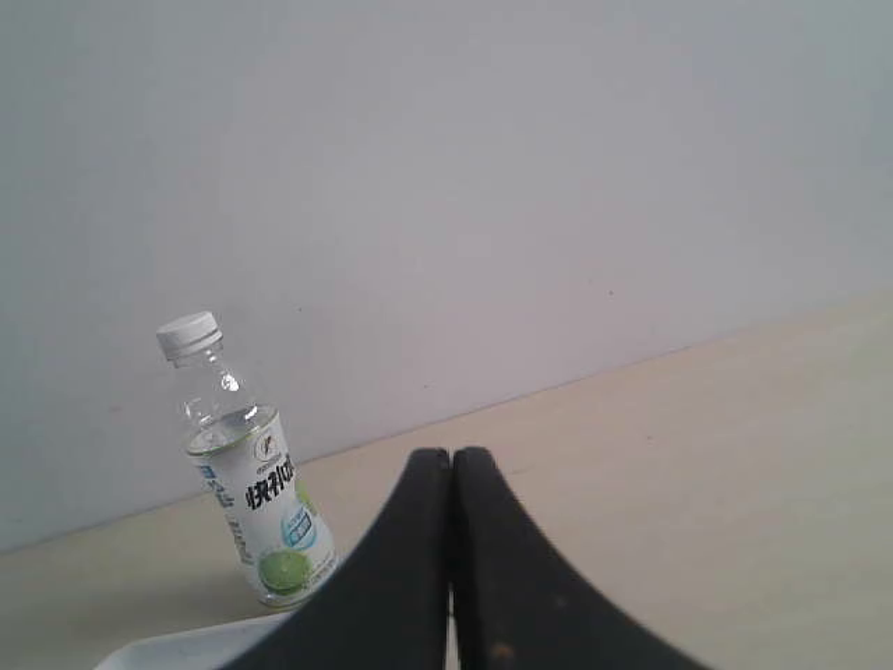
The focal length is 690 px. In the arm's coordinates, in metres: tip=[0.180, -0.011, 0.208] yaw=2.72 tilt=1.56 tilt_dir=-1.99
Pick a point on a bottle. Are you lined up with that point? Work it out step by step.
Bottle: at (251, 487)
Spot straight below the gripper: below the image
Offset right in the image ≈ -0.191 m
Offset up in the image ≈ 0.296 m
Image right, in the arm's axes = (cos(yaw), sin(yaw)) = (cos(2.72), sin(2.72)) = (-0.912, 0.409)
Image up, in the arm's axes = (-sin(yaw), cos(yaw)) = (-0.409, -0.912)
Move = offset right · image right + offset up · image up = -0.191 · (-0.912, 0.409) + 0.296 · (-0.409, -0.912) = (0.053, -0.348) m
Target = tip + move = (0.180, -0.011) + (0.053, -0.348) = (0.233, -0.359) m
Length of the move = √(0.053² + (-0.348)²) = 0.352 m
Lined up (within 0.02 m)? 0.352 ≥ 0.02, so no
